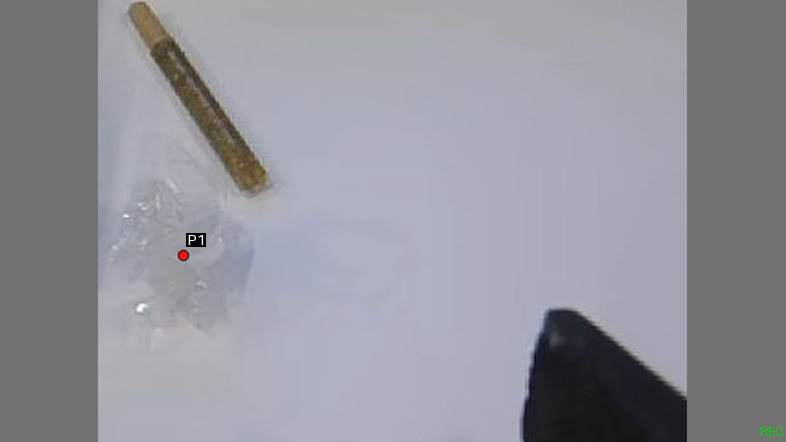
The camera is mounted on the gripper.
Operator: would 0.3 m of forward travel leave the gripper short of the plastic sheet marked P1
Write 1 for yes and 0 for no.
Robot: 0
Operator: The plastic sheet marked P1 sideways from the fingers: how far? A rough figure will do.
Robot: Best guess: 0.04 m left.
